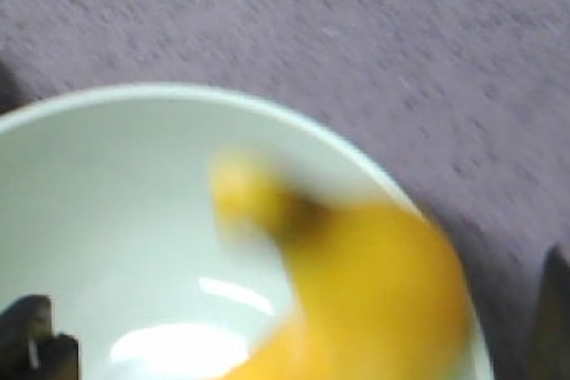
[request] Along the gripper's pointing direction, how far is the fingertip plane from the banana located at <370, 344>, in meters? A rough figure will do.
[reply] Around 0.06 m.
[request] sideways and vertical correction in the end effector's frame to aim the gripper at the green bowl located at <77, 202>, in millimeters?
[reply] 72 mm to the left, 49 mm down.
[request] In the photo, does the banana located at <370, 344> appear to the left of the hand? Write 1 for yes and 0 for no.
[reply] 0
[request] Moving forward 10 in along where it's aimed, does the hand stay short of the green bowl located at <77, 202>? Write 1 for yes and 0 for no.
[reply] 0
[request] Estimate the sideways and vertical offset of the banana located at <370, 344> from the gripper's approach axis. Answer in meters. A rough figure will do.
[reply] 0.02 m to the right, 0.04 m down.
